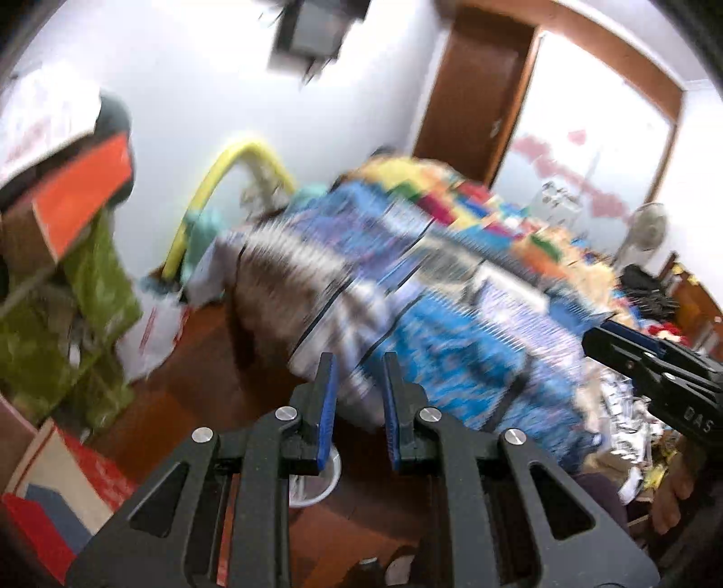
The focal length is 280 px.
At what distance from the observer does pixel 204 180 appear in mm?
950

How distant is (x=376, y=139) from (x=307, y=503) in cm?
249.7

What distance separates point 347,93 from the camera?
147.5 centimetres

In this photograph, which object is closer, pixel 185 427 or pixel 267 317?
pixel 267 317

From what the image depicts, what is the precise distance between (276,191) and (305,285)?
45.56 inches

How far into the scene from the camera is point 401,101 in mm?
2178

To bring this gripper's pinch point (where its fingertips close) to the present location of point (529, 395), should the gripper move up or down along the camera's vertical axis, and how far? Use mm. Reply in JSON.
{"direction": "down", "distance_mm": 163}

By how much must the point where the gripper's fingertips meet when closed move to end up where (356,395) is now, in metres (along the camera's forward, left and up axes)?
(0.358, 0.010, -0.155)

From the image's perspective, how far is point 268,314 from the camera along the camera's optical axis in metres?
0.526

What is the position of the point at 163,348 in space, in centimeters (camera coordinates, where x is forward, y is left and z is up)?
(73.6, 65.8, -18.8)

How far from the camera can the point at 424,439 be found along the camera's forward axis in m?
0.073

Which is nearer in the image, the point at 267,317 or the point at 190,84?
the point at 267,317

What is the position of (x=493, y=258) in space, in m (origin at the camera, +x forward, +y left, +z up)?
(0.785, -0.406, 0.104)

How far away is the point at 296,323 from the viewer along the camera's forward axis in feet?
1.582

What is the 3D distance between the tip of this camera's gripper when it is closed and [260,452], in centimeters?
7.4

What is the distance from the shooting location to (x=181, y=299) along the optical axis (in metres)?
0.903

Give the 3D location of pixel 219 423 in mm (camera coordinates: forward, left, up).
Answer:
(667, 416, -382)

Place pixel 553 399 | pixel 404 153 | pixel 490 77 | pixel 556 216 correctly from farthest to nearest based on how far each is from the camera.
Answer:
1. pixel 404 153
2. pixel 490 77
3. pixel 556 216
4. pixel 553 399

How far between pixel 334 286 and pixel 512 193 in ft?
7.471

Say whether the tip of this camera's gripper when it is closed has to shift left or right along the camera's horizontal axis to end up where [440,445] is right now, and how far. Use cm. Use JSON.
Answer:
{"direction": "right", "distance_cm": 2.2}

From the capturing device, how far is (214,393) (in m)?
0.732

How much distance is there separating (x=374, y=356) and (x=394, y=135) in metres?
2.628

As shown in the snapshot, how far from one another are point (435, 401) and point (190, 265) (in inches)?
37.99

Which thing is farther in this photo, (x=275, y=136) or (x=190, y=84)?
(x=275, y=136)

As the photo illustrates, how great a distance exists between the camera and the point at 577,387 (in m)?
0.431

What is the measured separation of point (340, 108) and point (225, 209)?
39.71 inches

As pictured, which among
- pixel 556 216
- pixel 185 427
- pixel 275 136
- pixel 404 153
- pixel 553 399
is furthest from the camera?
pixel 404 153
